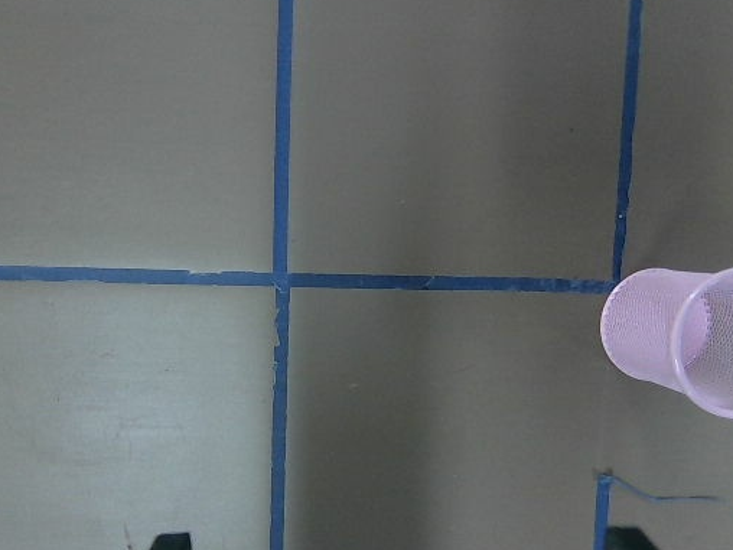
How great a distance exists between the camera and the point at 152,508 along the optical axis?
463 millimetres

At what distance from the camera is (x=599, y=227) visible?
1.604ft

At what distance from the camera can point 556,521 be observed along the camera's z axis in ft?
1.625

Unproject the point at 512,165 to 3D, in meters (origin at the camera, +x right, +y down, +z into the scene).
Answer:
(0.104, -0.078, 0.480)

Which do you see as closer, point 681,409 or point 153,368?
point 153,368

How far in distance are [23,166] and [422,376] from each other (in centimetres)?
30.9

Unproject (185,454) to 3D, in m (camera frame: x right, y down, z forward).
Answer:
(-0.128, 0.127, 0.464)

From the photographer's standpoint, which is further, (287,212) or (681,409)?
(681,409)

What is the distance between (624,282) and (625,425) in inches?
4.26

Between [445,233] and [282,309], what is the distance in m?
0.127

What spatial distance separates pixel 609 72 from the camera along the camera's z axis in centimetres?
48.5

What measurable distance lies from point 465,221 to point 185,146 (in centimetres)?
20.1

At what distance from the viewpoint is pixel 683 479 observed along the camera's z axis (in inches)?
19.88

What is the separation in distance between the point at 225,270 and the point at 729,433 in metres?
0.394

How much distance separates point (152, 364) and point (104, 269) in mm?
73

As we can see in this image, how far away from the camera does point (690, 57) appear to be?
491mm

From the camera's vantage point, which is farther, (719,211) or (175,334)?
(719,211)

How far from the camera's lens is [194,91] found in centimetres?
45.4

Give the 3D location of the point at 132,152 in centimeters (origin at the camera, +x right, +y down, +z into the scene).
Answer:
(-15.9, -8.3, 45.1)

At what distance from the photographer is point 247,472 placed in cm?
46.9

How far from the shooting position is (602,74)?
19.07 inches
